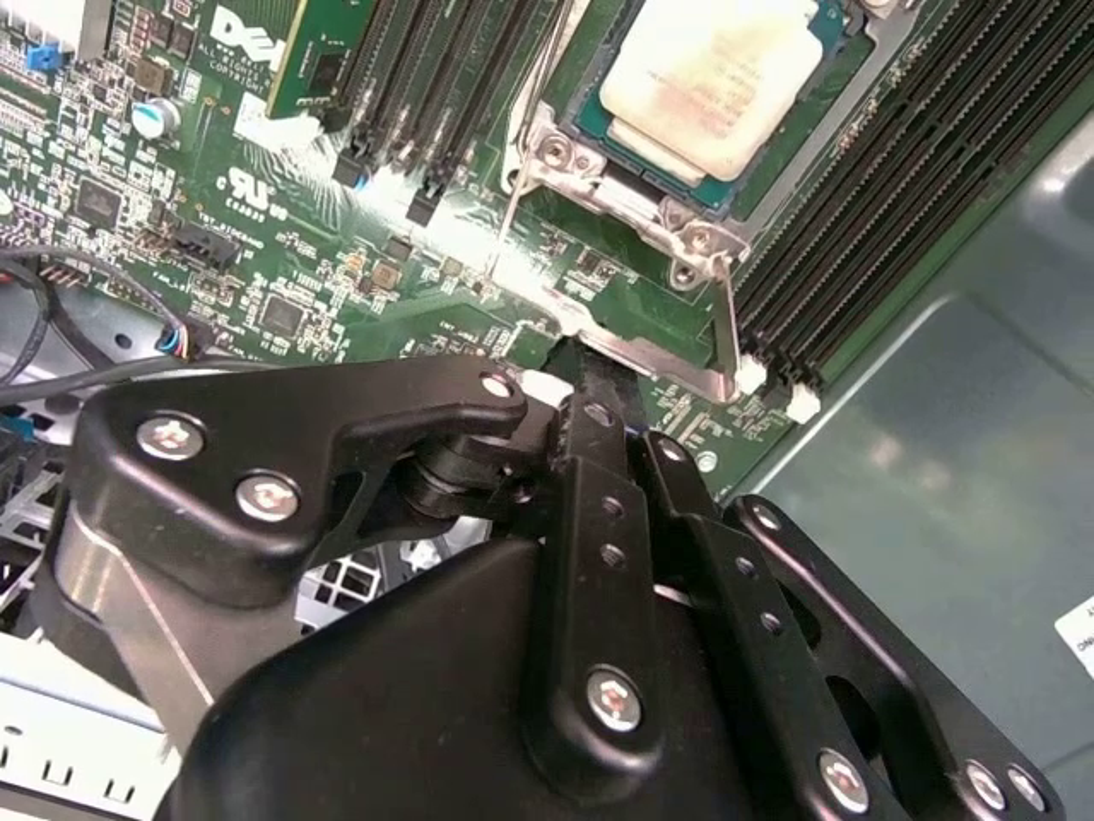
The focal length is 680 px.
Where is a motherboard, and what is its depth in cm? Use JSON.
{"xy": [705, 189], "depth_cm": 18.0}
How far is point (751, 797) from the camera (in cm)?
6.7
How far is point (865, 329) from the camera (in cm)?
20.5
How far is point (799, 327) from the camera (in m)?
0.203
